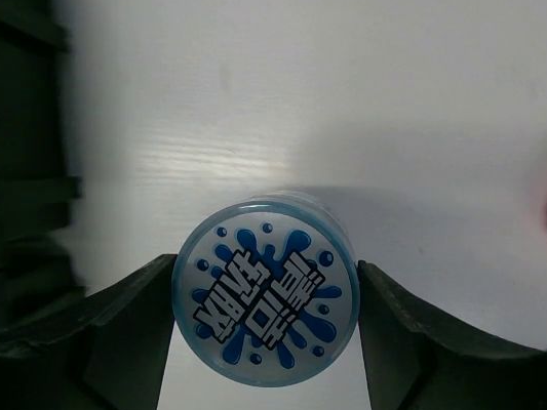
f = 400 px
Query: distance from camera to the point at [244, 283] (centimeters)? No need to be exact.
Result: 13 centimeters
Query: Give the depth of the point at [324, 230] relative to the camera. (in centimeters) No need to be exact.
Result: 13 centimeters
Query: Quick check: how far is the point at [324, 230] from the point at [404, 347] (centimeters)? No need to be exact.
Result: 5 centimeters
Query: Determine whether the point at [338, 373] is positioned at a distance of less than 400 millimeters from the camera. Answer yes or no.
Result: yes
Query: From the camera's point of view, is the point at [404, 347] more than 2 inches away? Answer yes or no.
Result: yes
